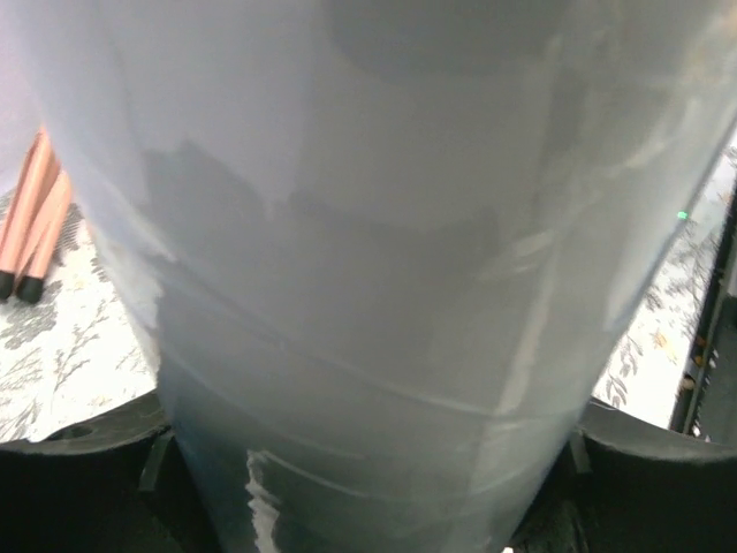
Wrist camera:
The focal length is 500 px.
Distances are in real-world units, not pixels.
How far is pixel (x=32, y=280) located from pixel (x=36, y=142)? -> 0.131 m.
Give the depth of pixel (x=32, y=280) relative to the camera. -> 0.467 m.
Estimate the camera's range to pixel (x=215, y=331). -> 0.064 m.
the depth at pixel (x=492, y=349)? -> 0.062 m.
Quick one: depth of pixel (x=36, y=142)? -> 0.476 m.
Pixel (x=701, y=303) is less than 0.17 m from camera, true? -> No.
How far does pixel (x=290, y=387) sit from pixel (x=442, y=448)? -> 0.023 m.
